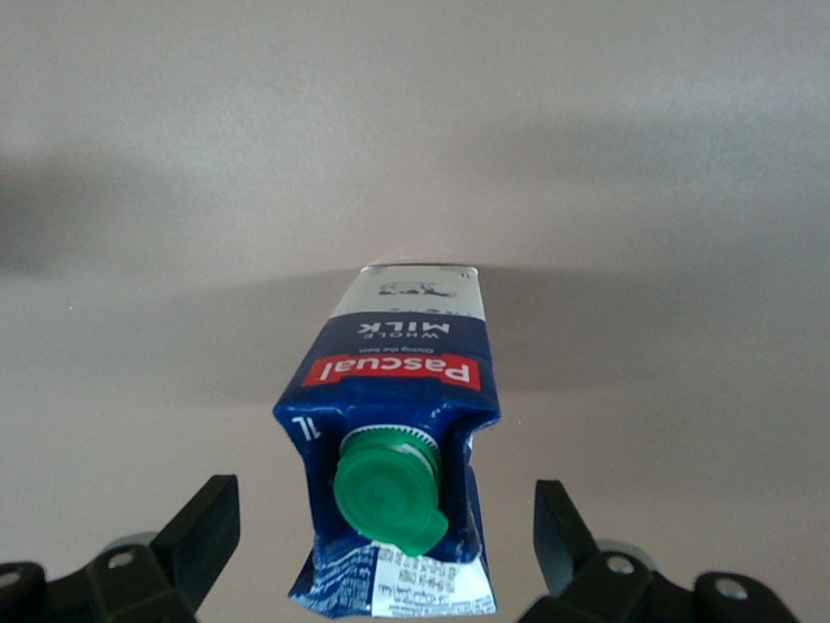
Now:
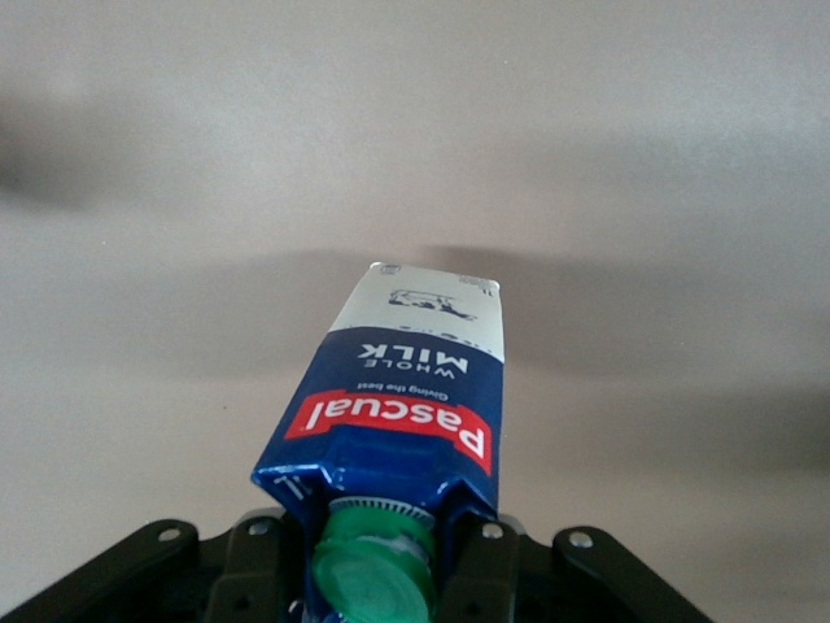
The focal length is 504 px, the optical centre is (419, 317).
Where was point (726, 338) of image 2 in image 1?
[770, 385]
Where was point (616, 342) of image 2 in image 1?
[648, 394]
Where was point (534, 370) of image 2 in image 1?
[558, 428]
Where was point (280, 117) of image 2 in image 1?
[264, 163]
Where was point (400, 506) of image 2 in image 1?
moved
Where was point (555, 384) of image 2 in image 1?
[581, 442]
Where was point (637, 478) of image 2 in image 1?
[674, 538]
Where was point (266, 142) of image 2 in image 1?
[249, 191]
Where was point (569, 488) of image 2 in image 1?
hidden
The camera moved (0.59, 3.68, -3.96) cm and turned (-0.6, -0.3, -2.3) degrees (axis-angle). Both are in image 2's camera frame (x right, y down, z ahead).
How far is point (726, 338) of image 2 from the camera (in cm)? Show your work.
In image 1: (770, 385)
Lens distortion: small
Without the rotation = (770, 385) rotated by (0.6, 0.3, 2.3) degrees = (770, 394)
Parallax in y = 394 − 338 = 56 px
Pixels from centre = 394 − 317 = 77 px
Depth = (focal length × move down − pixels from centre × move ahead) ÷ parallax = (504 × 3.68 − 77 × (-3.96)) ÷ 56 = (1854.72 − (-304.92)) ÷ 56 = 2159.64 ÷ 56 = 38.6 cm
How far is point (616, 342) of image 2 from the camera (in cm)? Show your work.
In image 1: (648, 394)
Lens distortion: small
Without the rotation = (648, 394) rotated by (0.6, 0.3, 2.3) degrees = (648, 398)
Parallax in y = 398 − 342 = 56 px
Pixels from centre = 398 − 317 = 81 px
Depth = (focal length × move down − pixels from centre × move ahead) ÷ parallax = (504 × 3.68 − 81 × (-3.96)) ÷ 56 = (1854.72 − (-320.76)) ÷ 56 = 2175.48 ÷ 56 = 38.8 cm
